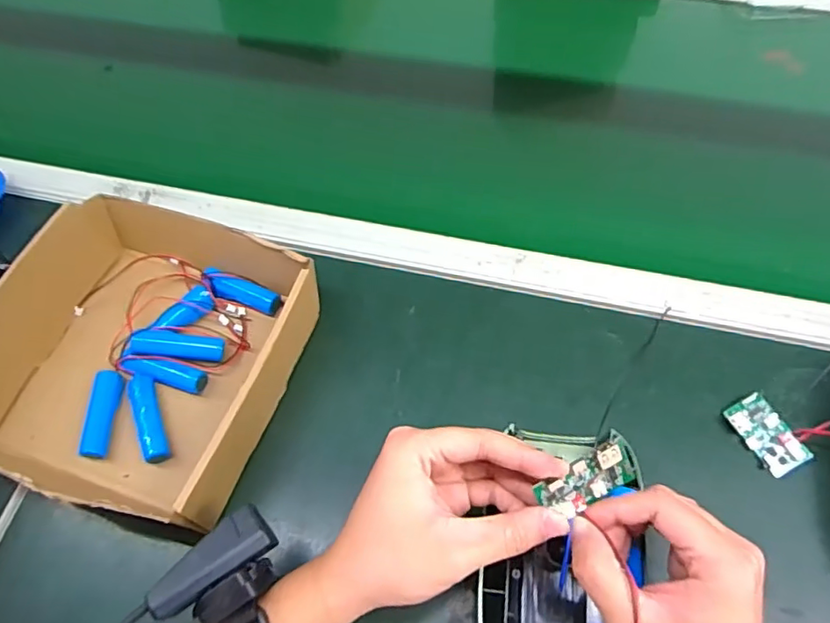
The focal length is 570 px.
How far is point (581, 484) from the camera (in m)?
0.299
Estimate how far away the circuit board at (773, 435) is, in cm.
40.7
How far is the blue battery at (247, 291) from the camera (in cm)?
47.0
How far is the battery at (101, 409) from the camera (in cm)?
43.1
